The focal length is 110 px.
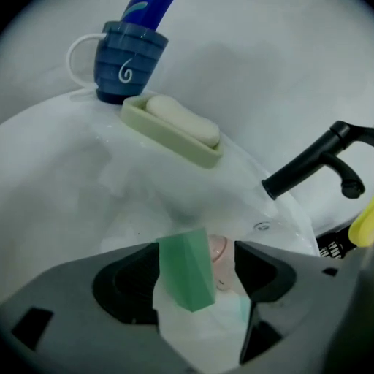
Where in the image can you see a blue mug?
(127, 63)

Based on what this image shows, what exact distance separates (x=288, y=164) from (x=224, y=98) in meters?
0.171

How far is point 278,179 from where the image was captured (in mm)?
154

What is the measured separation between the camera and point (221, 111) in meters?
0.190

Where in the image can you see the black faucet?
[320, 164]

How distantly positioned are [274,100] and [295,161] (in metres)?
0.128

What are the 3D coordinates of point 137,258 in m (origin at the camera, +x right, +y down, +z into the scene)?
(-0.030, 0.042, 0.057)

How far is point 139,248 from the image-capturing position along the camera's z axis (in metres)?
0.067

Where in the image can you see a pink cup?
(221,251)

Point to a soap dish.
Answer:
[178, 132]

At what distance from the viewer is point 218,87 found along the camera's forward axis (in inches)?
6.26

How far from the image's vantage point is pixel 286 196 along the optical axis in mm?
212

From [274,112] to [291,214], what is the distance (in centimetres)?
22.8

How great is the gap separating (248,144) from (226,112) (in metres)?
0.085

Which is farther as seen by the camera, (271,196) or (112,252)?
(271,196)

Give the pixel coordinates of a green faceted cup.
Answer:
[186, 270]

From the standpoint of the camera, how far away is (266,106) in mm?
152

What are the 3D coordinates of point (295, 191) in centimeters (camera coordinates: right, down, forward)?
(32.9, 1.5, 24.4)

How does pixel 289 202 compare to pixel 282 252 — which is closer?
pixel 282 252

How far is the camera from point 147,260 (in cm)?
6.3

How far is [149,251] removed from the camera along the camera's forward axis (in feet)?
0.228
